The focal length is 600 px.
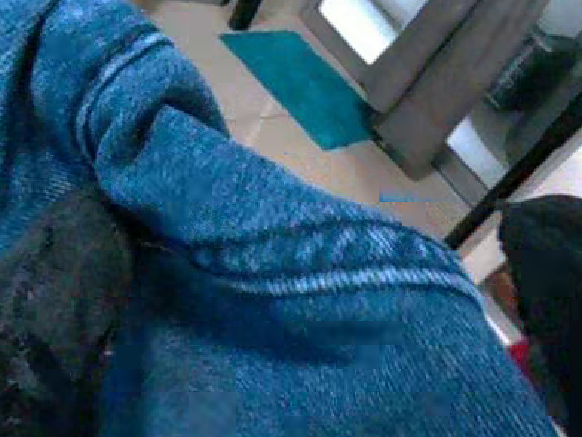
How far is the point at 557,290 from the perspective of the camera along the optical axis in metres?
0.082

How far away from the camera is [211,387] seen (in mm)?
105

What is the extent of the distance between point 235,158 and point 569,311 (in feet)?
0.163

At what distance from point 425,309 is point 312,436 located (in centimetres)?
2.8

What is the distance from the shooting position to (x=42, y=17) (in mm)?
89

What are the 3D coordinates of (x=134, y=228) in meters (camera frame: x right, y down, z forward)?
(-0.024, 0.001, 0.091)

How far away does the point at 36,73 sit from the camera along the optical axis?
91 millimetres

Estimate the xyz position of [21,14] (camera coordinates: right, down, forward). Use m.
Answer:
(-0.041, -0.031, 0.088)

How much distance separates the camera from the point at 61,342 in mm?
70

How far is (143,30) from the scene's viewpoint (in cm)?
9.3

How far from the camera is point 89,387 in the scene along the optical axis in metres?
0.073

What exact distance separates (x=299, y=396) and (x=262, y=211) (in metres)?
0.030

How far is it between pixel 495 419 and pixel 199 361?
4.9 centimetres

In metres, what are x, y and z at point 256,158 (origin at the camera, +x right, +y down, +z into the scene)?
(-0.005, -0.009, 0.089)

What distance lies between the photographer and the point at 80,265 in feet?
0.254

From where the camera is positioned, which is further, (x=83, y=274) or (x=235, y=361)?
(x=235, y=361)

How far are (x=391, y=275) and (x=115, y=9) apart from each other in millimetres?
58

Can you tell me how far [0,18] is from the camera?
8.9 centimetres

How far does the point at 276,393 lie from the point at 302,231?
0.030m
